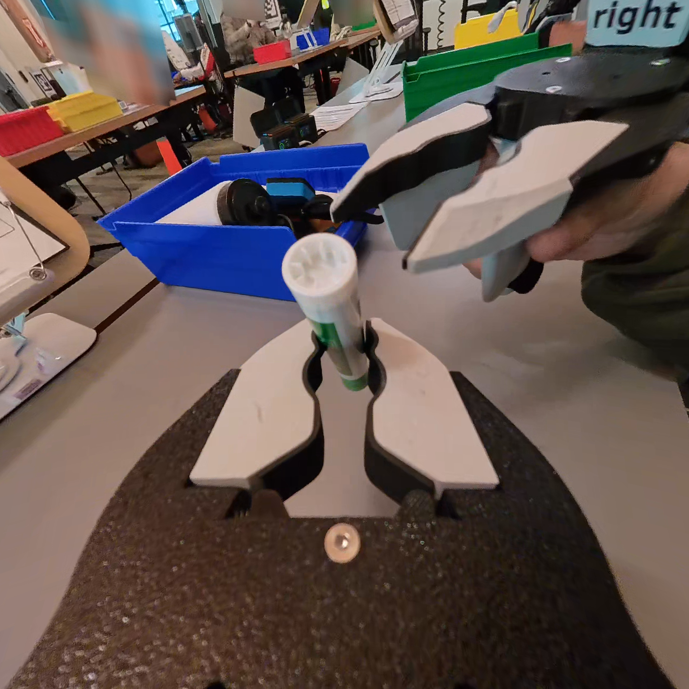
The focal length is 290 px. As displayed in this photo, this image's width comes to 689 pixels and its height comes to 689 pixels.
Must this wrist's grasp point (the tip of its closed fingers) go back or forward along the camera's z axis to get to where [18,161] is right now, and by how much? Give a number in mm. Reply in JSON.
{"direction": "forward", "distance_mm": 953}

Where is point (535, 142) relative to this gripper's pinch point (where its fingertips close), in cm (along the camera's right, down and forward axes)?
(7.2, -6.5, -3.5)

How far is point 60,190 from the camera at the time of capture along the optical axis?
1.600 metres

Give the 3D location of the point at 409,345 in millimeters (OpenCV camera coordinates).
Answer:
(24, 0, 106)

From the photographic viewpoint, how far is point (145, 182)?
11.292ft

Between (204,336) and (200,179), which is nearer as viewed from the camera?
(204,336)

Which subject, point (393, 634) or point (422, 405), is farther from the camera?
point (422, 405)

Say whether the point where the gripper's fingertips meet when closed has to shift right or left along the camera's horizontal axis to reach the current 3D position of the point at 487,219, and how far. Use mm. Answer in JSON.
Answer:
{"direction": "right", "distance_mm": 47}

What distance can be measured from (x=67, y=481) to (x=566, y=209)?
37.9cm

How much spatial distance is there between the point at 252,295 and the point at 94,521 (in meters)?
0.259

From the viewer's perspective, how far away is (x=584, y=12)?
0.563 metres

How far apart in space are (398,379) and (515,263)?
0.282 feet

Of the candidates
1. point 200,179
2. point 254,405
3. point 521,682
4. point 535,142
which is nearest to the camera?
point 521,682

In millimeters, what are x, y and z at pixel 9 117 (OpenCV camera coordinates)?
(-1283, -872, 1108)

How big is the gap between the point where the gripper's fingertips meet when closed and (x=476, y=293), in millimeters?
217

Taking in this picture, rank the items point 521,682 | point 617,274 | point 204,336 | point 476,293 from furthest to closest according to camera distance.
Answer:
1. point 204,336
2. point 476,293
3. point 617,274
4. point 521,682

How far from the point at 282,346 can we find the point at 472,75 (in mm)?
695

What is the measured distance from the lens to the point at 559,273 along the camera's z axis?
302mm

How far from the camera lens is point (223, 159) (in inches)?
17.94

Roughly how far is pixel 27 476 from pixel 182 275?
0.255m

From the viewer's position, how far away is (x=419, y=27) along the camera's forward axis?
3045mm

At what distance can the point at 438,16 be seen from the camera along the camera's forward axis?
3263 mm

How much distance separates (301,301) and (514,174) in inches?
3.39

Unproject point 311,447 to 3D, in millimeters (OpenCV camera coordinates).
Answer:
(-8, 25, 70)

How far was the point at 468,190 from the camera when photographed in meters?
0.098

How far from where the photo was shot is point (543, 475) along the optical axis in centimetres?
6.4

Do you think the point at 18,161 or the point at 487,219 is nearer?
the point at 487,219
